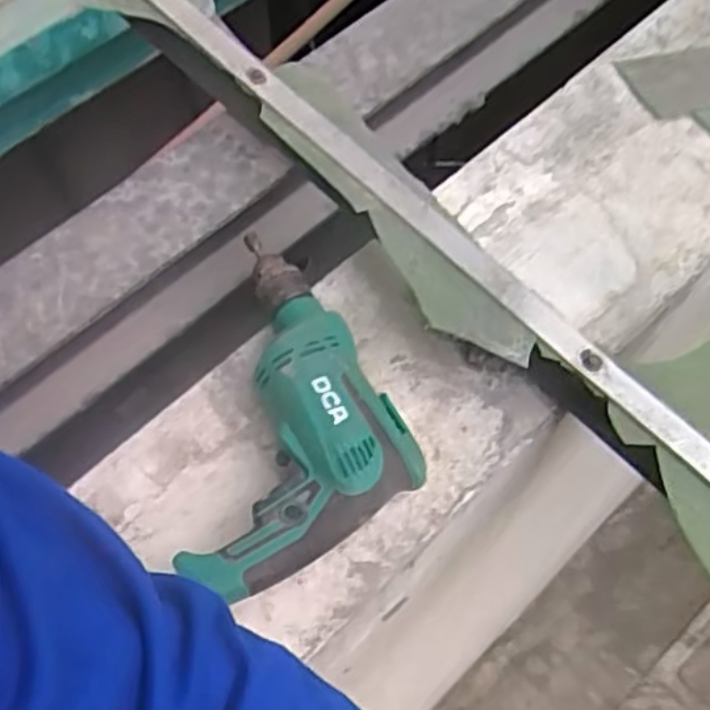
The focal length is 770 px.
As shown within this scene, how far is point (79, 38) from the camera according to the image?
4.793ft

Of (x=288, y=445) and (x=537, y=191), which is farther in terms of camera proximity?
(x=537, y=191)

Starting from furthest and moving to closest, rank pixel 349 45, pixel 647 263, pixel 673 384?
pixel 349 45 → pixel 647 263 → pixel 673 384

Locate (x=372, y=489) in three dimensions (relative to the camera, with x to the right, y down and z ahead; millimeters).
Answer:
(12, 97, 547)

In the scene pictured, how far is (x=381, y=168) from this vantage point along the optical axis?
653 millimetres

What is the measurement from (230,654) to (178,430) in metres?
0.37

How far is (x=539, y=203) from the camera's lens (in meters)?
0.76

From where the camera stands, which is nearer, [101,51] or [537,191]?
[537,191]

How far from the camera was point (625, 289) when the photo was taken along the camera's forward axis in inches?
27.61

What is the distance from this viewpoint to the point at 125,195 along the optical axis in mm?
708

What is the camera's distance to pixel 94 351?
0.71 metres

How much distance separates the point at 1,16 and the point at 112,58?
201 mm

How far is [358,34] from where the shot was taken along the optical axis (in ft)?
2.67

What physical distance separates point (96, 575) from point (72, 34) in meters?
1.43

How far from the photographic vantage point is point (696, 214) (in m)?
0.74

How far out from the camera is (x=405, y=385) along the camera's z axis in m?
0.65

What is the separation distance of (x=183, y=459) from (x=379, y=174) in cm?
28.1

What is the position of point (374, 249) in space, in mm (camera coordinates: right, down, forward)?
(16, -95, 729)

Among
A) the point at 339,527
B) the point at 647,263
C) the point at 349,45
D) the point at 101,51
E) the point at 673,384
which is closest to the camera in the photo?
the point at 339,527

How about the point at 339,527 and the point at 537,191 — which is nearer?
the point at 339,527

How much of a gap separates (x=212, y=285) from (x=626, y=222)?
38.7 centimetres

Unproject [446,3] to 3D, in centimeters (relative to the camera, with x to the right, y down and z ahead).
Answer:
(8.9, -35.2, 83.8)

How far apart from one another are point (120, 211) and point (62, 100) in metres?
0.99
